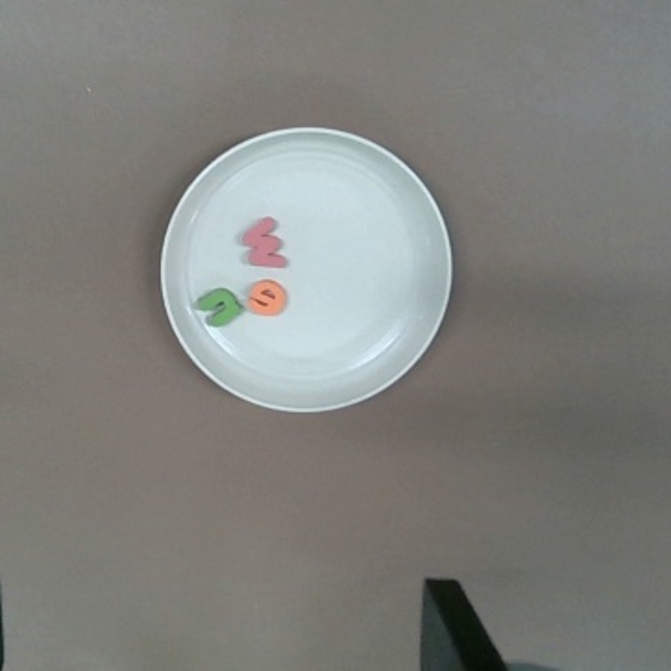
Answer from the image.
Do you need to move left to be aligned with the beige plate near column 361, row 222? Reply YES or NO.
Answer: NO
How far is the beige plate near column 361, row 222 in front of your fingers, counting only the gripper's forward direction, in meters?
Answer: 0.347m
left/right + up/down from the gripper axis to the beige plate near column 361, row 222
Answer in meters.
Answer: 0.081m right and 0.097m up
